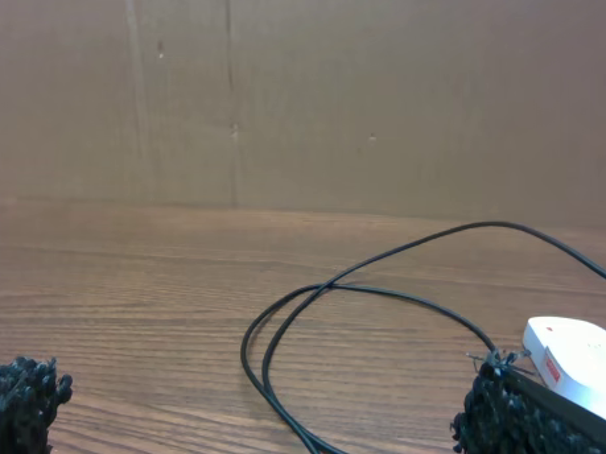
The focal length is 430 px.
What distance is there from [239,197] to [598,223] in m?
0.494

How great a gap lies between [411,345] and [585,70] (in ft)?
1.322

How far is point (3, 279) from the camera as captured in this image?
0.459m

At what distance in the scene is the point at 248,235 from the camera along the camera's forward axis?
565 mm

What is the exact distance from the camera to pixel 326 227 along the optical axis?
0.588m

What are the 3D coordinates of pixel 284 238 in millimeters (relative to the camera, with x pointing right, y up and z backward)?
(-25, -14, -558)

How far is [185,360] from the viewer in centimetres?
35.4

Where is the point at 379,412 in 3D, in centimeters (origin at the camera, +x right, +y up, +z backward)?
(5.4, -13.4, -31.4)

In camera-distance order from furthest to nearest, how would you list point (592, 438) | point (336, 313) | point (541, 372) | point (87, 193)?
point (87, 193), point (336, 313), point (541, 372), point (592, 438)

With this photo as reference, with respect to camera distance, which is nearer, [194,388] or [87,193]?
[194,388]

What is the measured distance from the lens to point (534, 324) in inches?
14.49

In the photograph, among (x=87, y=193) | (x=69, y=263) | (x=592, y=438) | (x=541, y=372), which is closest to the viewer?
(x=592, y=438)

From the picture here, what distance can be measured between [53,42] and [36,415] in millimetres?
653

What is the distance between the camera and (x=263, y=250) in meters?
0.528

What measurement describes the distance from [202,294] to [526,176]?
0.446m

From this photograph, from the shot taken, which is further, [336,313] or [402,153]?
[402,153]

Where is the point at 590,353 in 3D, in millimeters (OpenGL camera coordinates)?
(189, -83, -298)

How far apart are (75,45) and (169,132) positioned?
0.176 metres

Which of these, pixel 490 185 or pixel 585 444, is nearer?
pixel 585 444

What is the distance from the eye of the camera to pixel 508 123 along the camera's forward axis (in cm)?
56.4

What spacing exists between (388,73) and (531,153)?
212 millimetres

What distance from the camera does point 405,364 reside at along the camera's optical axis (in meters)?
0.358

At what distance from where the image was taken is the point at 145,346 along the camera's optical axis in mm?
367
